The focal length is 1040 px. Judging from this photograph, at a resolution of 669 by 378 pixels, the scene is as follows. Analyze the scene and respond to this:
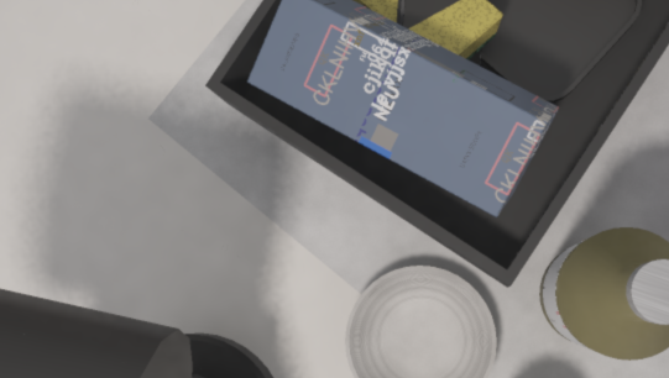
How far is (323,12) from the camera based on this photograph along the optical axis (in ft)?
2.25

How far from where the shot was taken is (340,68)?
69.0cm

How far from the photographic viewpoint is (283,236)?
80.9 cm

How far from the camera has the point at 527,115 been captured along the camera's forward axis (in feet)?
2.15

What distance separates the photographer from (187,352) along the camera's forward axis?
503 millimetres

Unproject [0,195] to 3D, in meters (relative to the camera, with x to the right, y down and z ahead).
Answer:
(-0.267, 0.005, 0.843)

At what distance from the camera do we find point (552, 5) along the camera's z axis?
79.5 centimetres

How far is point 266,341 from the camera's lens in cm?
80.3

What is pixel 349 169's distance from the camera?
2.401 feet

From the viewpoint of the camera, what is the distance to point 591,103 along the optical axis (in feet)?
2.58

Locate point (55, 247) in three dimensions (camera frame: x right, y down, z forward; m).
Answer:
(-0.221, 0.047, 0.832)
